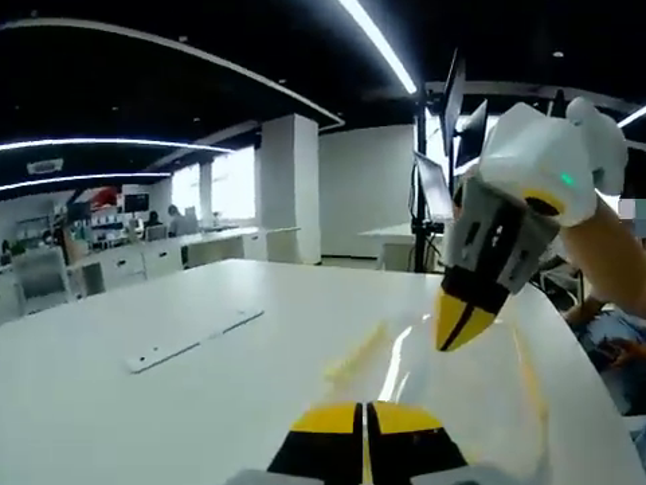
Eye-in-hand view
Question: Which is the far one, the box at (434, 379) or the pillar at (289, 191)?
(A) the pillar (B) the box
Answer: (A) the pillar

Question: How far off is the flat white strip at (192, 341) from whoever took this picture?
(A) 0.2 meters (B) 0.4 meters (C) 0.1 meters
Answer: (B) 0.4 meters

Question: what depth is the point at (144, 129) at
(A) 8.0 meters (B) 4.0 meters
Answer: (B) 4.0 meters

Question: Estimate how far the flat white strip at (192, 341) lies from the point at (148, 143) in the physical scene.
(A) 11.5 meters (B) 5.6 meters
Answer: (B) 5.6 meters

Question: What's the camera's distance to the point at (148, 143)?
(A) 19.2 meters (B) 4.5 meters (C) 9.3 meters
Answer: (B) 4.5 meters

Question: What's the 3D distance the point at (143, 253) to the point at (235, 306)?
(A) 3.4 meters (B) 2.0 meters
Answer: (B) 2.0 meters

